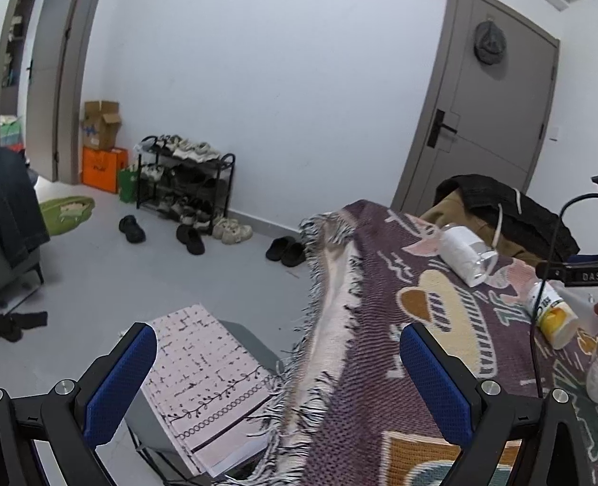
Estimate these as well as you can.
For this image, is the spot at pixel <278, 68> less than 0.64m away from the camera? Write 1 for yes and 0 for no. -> 0
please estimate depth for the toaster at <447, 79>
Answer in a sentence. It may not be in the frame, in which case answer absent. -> absent
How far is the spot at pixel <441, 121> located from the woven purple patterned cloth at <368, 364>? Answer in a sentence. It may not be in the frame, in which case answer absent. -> The 3D distance between the spot at pixel <441, 121> and the woven purple patterned cloth at <368, 364> comes to 1.7m.
